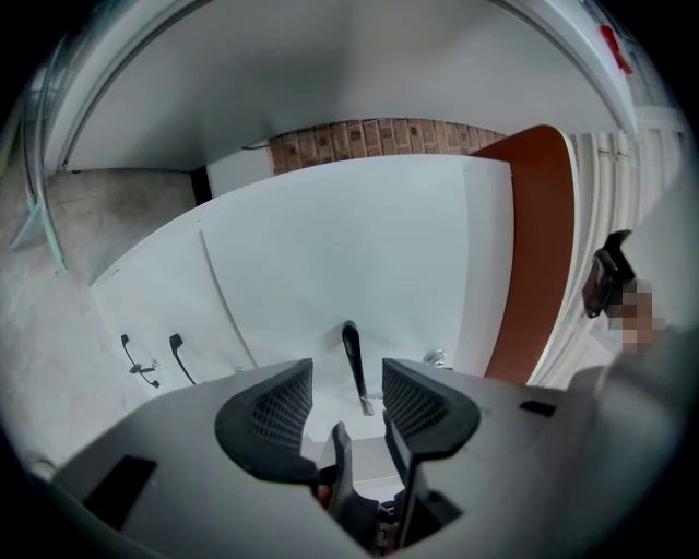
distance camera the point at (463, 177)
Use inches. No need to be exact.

Approx. 4 inches.

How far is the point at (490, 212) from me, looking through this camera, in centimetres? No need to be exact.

Approx. 11 centimetres.

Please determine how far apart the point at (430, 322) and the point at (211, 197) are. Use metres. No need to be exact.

Approx. 0.80 metres.

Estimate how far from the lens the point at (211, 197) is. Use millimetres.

Approx. 502 millimetres.

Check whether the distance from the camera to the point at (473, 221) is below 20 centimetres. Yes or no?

Yes.

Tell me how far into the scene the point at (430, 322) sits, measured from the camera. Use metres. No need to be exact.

Approx. 0.12 metres.

